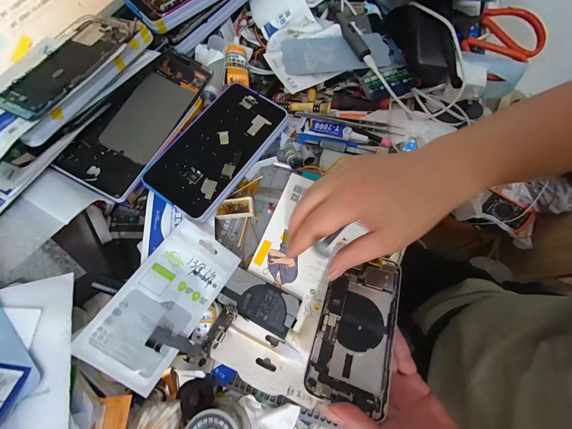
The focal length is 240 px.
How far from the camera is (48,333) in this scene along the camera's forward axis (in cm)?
21.1

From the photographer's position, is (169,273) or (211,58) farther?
(211,58)

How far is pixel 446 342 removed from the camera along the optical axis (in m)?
0.340

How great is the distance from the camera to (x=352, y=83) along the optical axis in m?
0.363

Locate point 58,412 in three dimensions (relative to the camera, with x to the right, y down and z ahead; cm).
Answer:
(-18.0, 15.7, 19.3)

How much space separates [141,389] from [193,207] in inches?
7.14

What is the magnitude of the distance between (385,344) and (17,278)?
354mm

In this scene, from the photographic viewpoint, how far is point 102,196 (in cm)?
29.2

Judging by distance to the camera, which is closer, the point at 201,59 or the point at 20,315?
the point at 20,315

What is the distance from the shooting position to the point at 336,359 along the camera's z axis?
22.8cm

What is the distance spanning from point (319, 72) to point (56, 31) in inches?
13.10

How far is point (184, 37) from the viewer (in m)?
0.352

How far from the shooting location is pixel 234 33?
0.405m

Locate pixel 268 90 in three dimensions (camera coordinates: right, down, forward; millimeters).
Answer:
(-27, -196, 387)

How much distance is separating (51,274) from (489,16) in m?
0.679

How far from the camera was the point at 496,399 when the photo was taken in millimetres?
256

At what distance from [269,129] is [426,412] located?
0.341 m

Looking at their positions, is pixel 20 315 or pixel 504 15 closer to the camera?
pixel 20 315

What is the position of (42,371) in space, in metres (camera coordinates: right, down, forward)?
(-0.201, 0.130, 0.202)

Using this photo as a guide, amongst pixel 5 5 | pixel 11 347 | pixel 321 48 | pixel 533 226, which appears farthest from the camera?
pixel 533 226

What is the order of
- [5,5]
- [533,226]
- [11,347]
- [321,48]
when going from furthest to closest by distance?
1. [533,226]
2. [321,48]
3. [5,5]
4. [11,347]

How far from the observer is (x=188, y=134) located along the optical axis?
32.4 centimetres

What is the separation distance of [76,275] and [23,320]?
4.9cm
